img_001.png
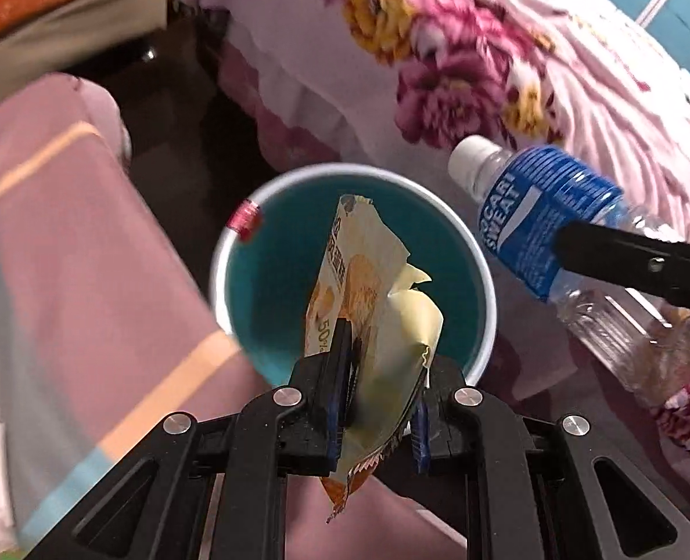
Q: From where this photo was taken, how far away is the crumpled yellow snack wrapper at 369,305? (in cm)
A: 10.5
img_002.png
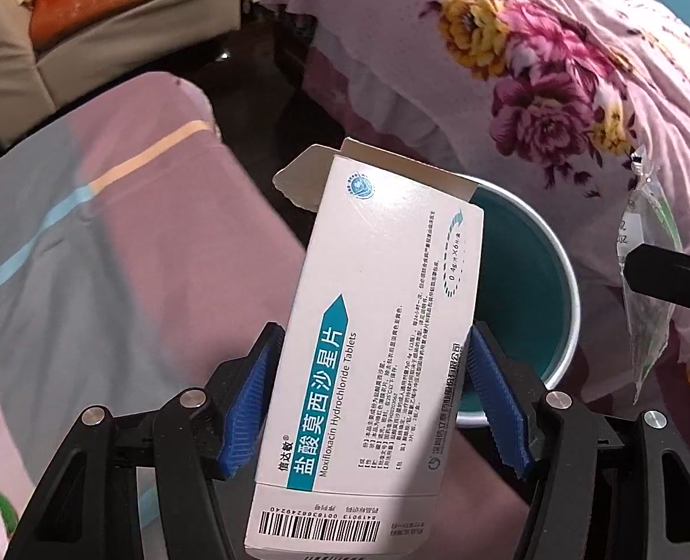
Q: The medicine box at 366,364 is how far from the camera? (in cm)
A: 10.0
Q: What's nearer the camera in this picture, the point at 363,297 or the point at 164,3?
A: point at 363,297
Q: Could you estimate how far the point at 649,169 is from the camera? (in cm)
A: 11.0
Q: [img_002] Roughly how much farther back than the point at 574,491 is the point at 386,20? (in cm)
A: 34.2
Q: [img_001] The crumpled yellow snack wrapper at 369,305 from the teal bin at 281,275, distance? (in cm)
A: 32.1
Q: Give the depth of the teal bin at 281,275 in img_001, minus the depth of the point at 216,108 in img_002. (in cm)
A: -54.0
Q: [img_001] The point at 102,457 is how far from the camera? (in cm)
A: 13.9
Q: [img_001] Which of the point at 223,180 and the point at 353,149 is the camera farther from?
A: point at 223,180
